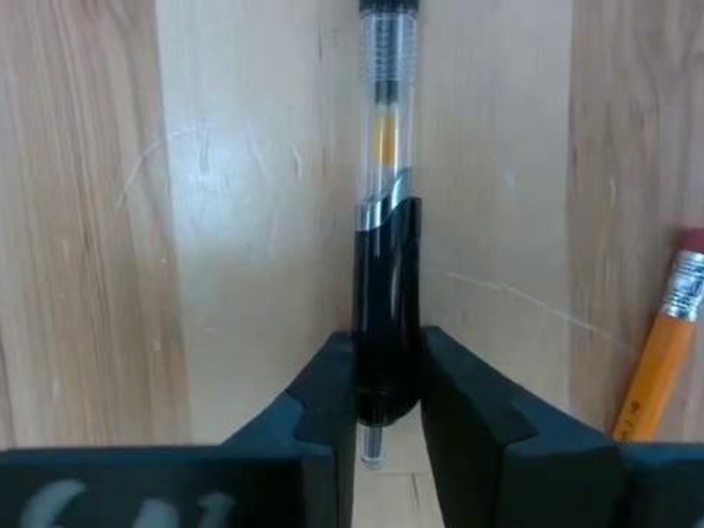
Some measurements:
**Depth reading at the orange pencil near <659, 367>?
A: 10 centimeters
B: 21 centimeters**
A

**Identify the one closer to the camera: the spot at pixel <455, 465> or the spot at pixel <132, 341>.
A: the spot at pixel <132, 341>
B: the spot at pixel <455, 465>**
B

**What's the camera's distance to the pen near <387, 250>?
A: 10 centimeters
B: 6 centimeters**
A

**What's the camera depth reading for the spot at pixel <225, 157>?
A: 17 centimeters
B: 10 centimeters**
B

